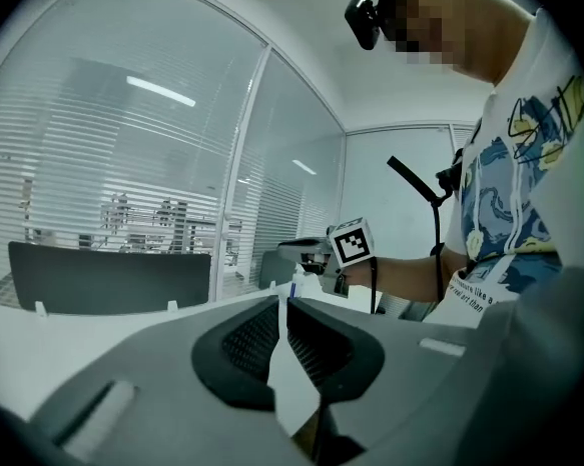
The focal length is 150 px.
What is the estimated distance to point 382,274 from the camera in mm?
293

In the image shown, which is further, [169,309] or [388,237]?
[388,237]

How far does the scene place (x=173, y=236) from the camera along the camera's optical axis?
482mm

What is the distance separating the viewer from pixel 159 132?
0.367 metres

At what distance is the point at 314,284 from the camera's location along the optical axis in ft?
3.605

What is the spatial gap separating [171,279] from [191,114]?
673 millimetres

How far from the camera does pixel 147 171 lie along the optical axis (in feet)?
1.218

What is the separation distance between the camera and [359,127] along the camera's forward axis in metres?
1.452

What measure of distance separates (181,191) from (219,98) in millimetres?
478

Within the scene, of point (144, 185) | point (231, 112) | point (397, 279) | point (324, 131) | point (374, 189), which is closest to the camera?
point (397, 279)

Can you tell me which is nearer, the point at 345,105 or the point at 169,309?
the point at 169,309

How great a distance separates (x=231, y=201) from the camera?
65.6cm

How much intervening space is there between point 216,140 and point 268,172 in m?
0.332

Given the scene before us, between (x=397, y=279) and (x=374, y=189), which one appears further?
(x=374, y=189)

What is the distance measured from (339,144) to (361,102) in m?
0.753

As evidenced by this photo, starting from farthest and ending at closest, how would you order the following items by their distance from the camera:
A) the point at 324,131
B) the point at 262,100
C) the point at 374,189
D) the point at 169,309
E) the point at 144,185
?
the point at 374,189 → the point at 324,131 → the point at 262,100 → the point at 169,309 → the point at 144,185

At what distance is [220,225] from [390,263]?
637mm

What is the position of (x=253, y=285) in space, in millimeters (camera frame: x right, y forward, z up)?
(-217, 836, -307)

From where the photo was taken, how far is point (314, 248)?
11.36 inches

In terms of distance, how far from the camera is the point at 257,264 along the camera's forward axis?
838 mm

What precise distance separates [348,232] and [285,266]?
79.5 cm

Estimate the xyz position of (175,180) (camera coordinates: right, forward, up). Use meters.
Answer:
(-0.436, 0.458, 0.195)

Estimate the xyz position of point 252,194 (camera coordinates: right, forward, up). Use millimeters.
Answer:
(-201, 747, 200)
